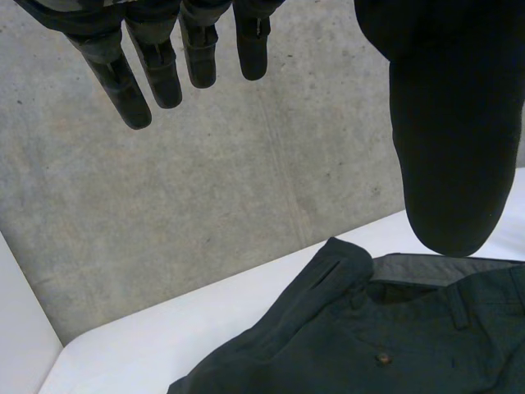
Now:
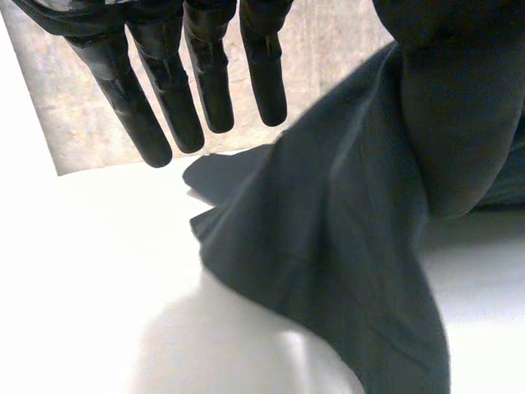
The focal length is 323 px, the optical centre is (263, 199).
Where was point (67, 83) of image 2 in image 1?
[61, 254]
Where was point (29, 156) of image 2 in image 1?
[34, 340]
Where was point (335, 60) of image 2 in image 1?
[306, 179]
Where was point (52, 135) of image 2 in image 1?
[51, 304]
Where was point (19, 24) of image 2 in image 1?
[7, 213]
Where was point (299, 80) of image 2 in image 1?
[279, 202]
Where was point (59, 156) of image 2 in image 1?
[60, 323]
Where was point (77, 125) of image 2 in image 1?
[75, 289]
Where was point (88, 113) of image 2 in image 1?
[85, 276]
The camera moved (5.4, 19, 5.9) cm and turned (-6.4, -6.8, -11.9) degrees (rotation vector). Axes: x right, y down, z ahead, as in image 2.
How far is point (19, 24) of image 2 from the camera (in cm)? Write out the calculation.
Same point in image 1: (7, 213)
Lens distortion: small
With the camera's turn undone = (7, 213) rotated by (6.4, 6.8, 11.9) degrees = (68, 132)
Disparity in y = 132 - 24 = 108 px
Pixels from centre = 132 - 199 = -67 px
Depth = (focal length * move down - pixels from centre * move ahead) / disparity = (323 * 19 - (-67) * 5.9) / 108 = (6137 - (-395.3)) / 108 = 6532.3 / 108 = 60.5 cm
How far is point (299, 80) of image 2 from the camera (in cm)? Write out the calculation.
Same point in image 1: (279, 202)
Lens distortion: small
With the camera's turn undone = (279, 202) rotated by (6.4, 6.8, 11.9) degrees = (321, 173)
Disparity in y = 173 - 80 = 93 px
Pixels from centre = 173 - 199 = -26 px
Depth = (focal length * move down - pixels from centre * move ahead) / disparity = (323 * 19 - (-26) * 5.9) / 93 = (6137 - (-153.4)) / 93 = 6290.4 / 93 = 67.6 cm
